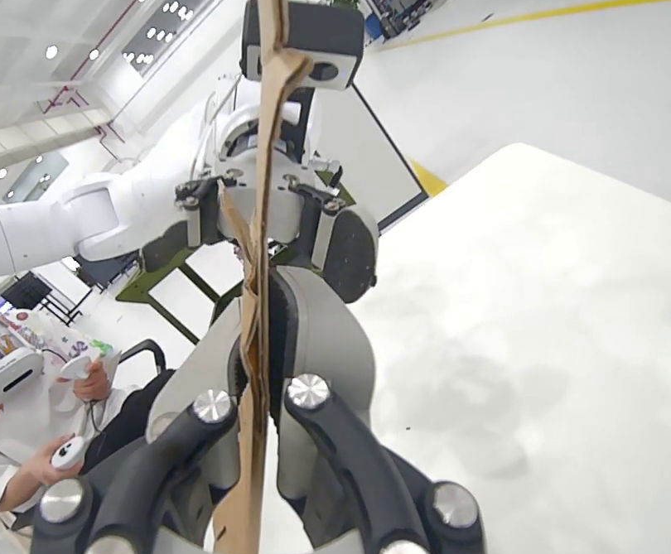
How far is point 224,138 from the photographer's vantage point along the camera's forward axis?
1.034ft

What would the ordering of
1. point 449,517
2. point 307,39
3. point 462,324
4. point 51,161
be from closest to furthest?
point 449,517, point 307,39, point 462,324, point 51,161

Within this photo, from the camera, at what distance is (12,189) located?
5.34m

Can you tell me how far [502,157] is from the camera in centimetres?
60.6

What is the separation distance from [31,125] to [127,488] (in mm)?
7618

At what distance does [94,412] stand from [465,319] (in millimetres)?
855

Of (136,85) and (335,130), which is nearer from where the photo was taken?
(335,130)

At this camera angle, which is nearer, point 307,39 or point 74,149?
point 307,39

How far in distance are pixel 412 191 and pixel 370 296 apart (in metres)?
1.06

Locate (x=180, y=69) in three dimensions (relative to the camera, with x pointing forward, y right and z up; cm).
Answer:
(587.4, -240.3, 323.3)

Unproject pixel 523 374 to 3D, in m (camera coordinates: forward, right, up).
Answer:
(0.358, 0.161, -0.084)

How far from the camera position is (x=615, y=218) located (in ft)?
1.37

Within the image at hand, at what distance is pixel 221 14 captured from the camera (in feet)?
18.91

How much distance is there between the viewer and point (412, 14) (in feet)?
15.29

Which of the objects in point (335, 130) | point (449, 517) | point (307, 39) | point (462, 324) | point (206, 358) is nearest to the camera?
point (449, 517)

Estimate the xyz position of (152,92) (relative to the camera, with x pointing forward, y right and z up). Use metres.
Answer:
(5.920, -2.879, 2.944)

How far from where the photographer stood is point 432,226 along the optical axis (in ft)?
1.98

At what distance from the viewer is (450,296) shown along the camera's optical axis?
1.579ft

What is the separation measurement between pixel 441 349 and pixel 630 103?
156.6cm

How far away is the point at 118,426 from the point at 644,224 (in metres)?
0.90

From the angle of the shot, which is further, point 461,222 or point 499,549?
point 461,222

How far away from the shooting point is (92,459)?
74.2cm

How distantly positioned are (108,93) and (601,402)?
7695 mm
